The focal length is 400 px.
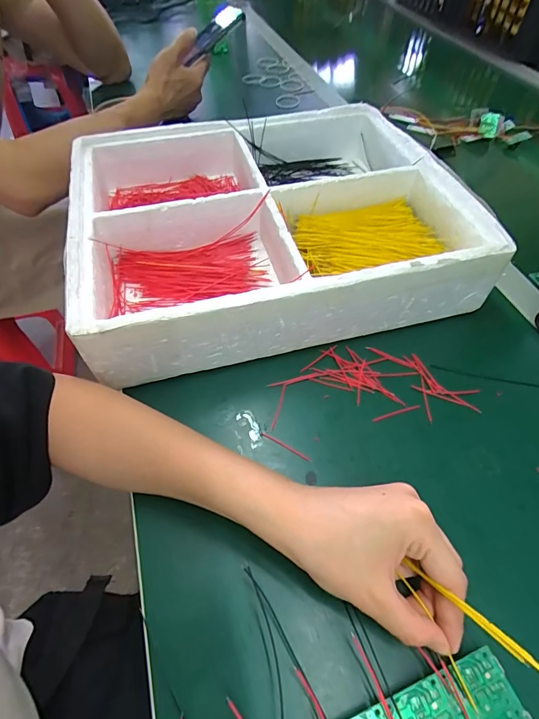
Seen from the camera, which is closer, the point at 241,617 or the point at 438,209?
the point at 241,617

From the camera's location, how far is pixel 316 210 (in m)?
0.43

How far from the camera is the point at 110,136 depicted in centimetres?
47.5

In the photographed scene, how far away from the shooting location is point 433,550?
21.4 centimetres

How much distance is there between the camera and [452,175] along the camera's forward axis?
1.357 feet

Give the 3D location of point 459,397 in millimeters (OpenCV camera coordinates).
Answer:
(164, 33, 342)

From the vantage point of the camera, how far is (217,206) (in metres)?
0.40

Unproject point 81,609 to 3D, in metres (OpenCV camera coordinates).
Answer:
(-0.166, 0.221, 0.351)

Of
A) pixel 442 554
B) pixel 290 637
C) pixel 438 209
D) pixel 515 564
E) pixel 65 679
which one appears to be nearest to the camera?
pixel 442 554

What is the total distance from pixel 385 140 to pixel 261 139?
0.15m

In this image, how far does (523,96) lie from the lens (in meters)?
0.94

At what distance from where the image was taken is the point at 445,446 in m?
0.31

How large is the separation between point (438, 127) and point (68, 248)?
2.023ft

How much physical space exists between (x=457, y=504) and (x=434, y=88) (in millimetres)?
1344

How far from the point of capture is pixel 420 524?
21.7 cm

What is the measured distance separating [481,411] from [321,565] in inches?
7.88

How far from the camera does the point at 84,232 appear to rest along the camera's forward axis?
0.36 metres

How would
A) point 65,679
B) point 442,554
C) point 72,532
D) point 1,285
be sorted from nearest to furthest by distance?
point 442,554
point 65,679
point 1,285
point 72,532

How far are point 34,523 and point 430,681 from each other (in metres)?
1.05

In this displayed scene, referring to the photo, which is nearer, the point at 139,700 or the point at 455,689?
the point at 455,689

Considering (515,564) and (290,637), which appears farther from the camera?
(515,564)

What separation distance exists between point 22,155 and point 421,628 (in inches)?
25.38

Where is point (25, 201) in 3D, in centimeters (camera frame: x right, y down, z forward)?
(-32.2, -20.9, 52.4)
